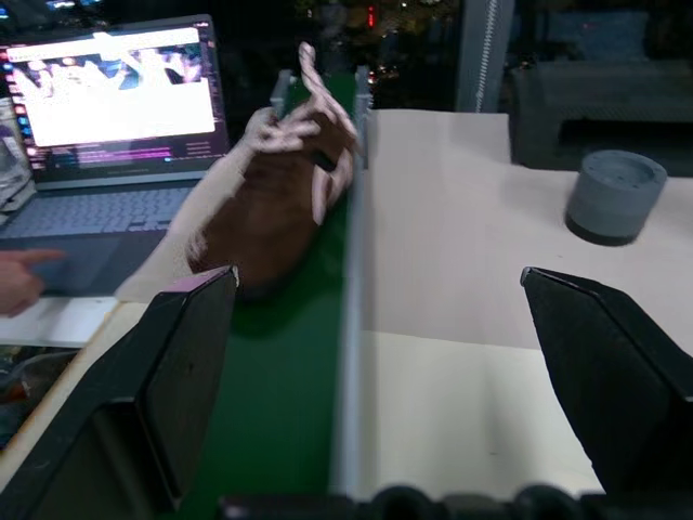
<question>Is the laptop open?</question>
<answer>Yes, the laptop is open with its screen lit.</answer>
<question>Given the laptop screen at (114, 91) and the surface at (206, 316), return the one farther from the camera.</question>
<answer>the laptop screen at (114, 91)</answer>
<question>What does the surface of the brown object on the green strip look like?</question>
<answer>Plain brown, blurred</answer>
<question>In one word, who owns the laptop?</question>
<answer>Unknown</answer>
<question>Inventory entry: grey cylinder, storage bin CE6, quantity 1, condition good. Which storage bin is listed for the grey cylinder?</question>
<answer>The grey cylinder is listed in storage bin CE6.</answer>
